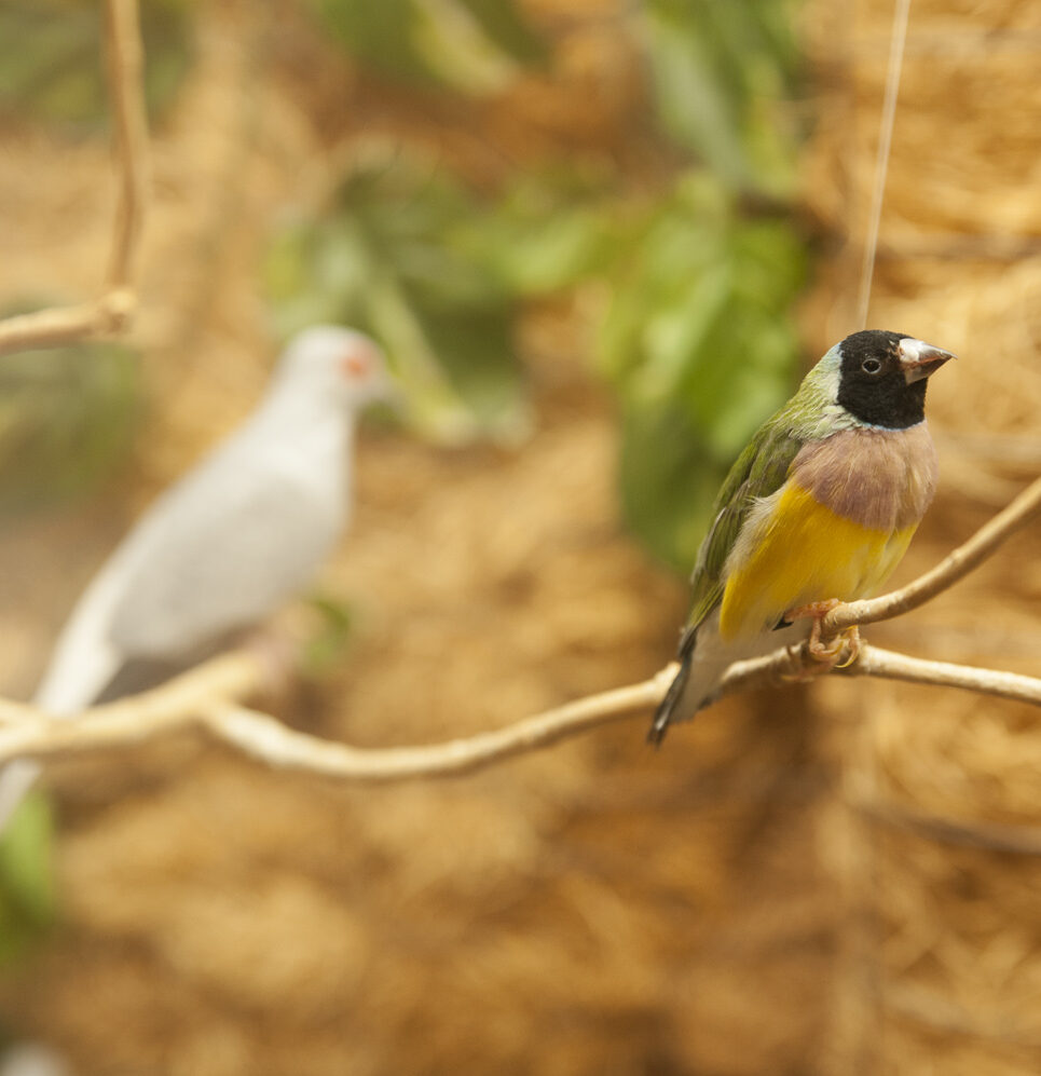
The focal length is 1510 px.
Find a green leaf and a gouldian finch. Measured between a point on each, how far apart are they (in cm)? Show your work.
Green leaf: at (695, 354), depth: about 53.3 cm
Gouldian finch: at (810, 511), depth: about 35.8 cm
Gap across the image: about 5.9 cm
Depth gap = 53.3 - 35.8 = 17.5 cm
Total distance = sqrt(gap across the image^2 + depth gap^2) = sqrt(5.9^2 + 17.5^2) = 18.5 cm
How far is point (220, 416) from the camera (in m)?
0.759
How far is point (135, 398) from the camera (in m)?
0.716
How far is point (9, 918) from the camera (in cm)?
74.3
